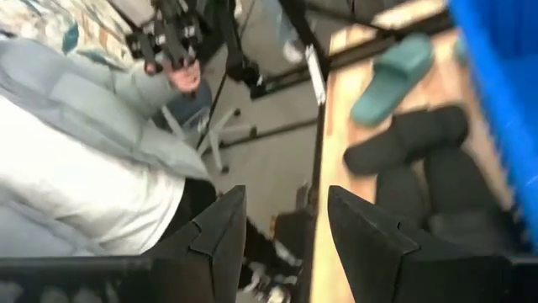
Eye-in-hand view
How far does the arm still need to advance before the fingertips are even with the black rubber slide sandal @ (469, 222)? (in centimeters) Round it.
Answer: Roughly 21 centimeters.
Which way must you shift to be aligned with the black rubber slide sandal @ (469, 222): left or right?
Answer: Right.
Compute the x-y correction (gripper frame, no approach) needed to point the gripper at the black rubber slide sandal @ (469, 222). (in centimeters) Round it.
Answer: 26 centimeters to the right, then 17 centimeters down.
